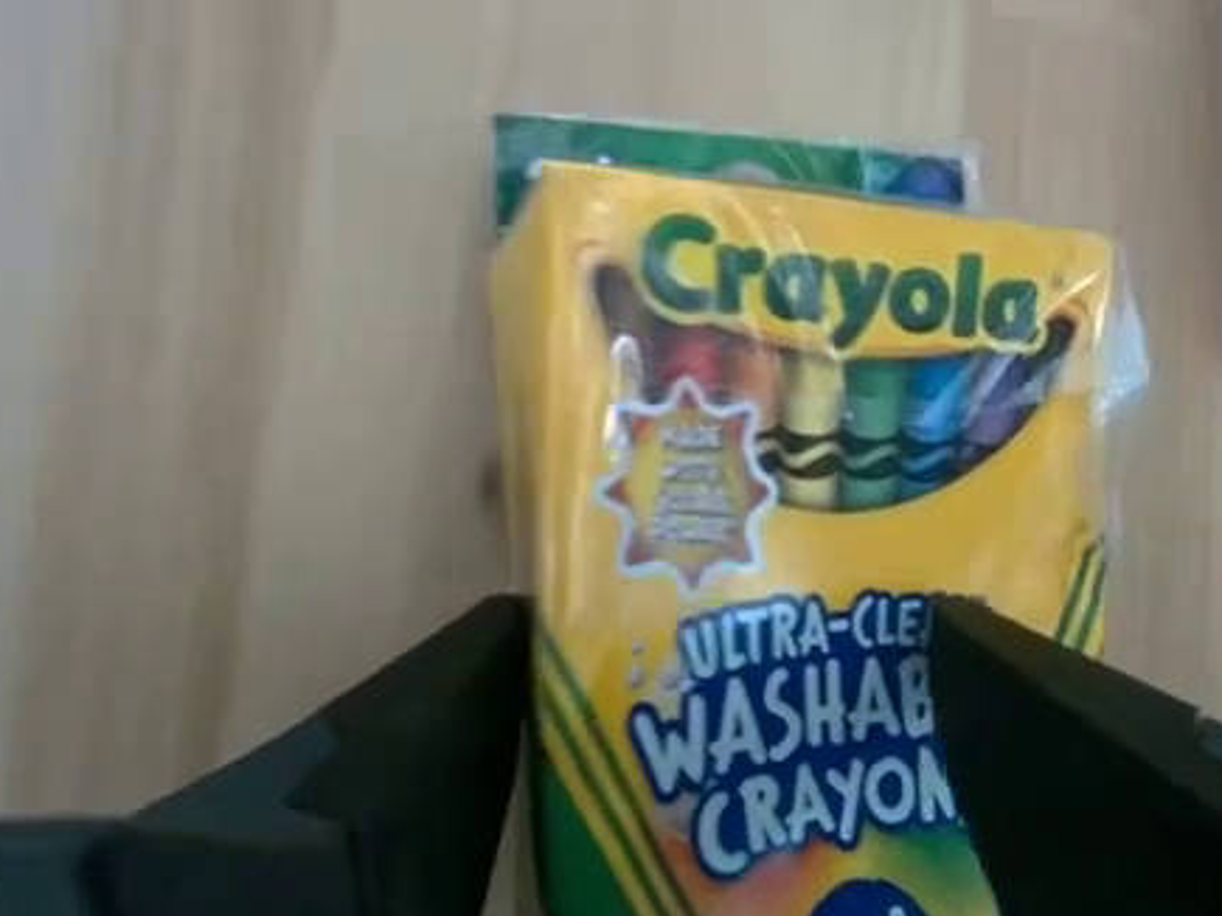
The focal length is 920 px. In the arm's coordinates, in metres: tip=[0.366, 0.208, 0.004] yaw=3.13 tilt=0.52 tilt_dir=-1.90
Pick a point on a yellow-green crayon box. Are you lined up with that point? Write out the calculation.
Yellow-green crayon box: at (816, 563)
Where the gripper would land: (717, 662)
Error right in the picture ≈ 0.007 m
Error up in the picture ≈ 0.011 m
Picture right, in the arm's axes = (cos(yaw), sin(yaw)) = (cos(3.13), sin(3.13)) = (-1.000, 0.012)
Picture up, in the arm's axes = (-sin(yaw), cos(yaw)) = (-0.012, -1.000)
Move = error right · picture right + error up · picture up = 0.007 · (-1.000, 0.012) + 0.011 · (-0.012, -1.000) = (-0.007, -0.011) m
Target = tip + move = (0.366, 0.208) + (-0.007, -0.011) = (0.359, 0.197) m
Distance to move = √((-0.007)² + (-0.011)²) = 0.013 m
Lined up (within 0.02 m)? 0.013 < 0.02, so yes
